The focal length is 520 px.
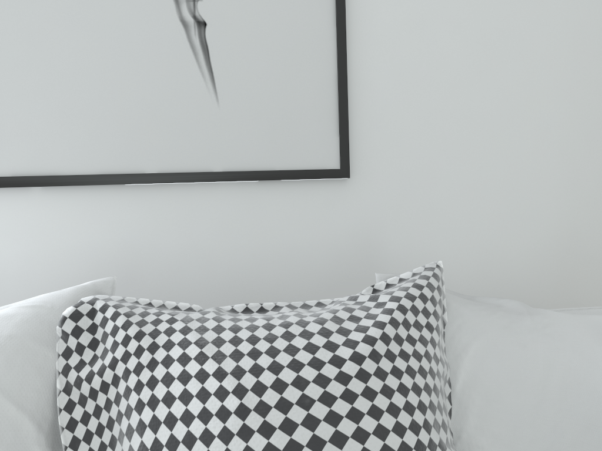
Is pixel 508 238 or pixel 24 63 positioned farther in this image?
pixel 508 238

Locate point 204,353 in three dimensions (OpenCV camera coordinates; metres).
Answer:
(-0.11, 0.15, 0.61)

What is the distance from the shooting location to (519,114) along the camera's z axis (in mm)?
1202

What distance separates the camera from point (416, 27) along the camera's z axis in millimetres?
1125

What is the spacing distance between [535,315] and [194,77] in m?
0.73

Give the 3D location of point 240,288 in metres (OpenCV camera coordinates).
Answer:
(-0.12, 0.13, 1.06)

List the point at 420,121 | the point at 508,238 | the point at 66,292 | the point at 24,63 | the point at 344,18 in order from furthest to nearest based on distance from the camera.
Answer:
the point at 508,238 > the point at 420,121 > the point at 344,18 > the point at 24,63 > the point at 66,292

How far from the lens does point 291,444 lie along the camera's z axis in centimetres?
54

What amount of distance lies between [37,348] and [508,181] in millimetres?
1018

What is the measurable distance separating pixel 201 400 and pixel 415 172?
0.75 meters

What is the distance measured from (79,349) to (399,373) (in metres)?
0.39

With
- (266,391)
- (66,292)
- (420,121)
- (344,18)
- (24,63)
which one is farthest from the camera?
(420,121)

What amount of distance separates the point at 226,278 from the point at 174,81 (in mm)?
398

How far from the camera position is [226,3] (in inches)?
39.8

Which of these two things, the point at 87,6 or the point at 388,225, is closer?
the point at 87,6

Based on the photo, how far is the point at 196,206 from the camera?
40.5 inches

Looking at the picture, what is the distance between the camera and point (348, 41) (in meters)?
1.09

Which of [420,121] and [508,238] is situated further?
[508,238]

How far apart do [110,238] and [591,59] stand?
3.82ft

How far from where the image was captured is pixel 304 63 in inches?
41.7

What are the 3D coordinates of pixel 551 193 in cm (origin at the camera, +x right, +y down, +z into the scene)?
(59, -8, 124)

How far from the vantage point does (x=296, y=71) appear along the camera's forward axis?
1.06 meters

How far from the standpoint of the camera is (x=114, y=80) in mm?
969
